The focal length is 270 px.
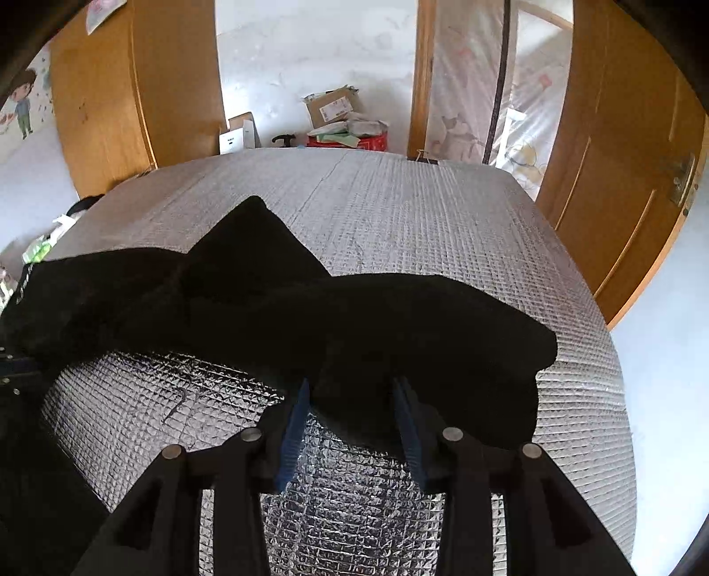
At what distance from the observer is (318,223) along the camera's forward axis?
0.781 ft

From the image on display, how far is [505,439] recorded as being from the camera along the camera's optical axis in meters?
0.112

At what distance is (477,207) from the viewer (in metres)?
0.272

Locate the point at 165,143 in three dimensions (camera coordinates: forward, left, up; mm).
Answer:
(745, 751, 670)

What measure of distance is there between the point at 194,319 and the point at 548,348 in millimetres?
215

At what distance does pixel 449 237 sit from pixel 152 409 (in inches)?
10.33

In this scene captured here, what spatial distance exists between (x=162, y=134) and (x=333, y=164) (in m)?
0.949

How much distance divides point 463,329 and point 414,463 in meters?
0.076

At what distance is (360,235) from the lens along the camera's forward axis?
225 millimetres

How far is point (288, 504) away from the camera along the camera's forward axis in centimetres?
9.8

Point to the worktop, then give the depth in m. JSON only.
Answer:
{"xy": [399, 213], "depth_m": 0.252}

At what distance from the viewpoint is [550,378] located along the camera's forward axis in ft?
0.449

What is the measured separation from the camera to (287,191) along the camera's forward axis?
284 millimetres

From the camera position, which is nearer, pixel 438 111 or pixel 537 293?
pixel 537 293

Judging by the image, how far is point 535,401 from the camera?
121mm

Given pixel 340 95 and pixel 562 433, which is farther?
pixel 340 95

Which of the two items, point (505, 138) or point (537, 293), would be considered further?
point (505, 138)

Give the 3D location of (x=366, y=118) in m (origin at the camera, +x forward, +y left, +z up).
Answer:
(0.880, -0.058, 0.755)
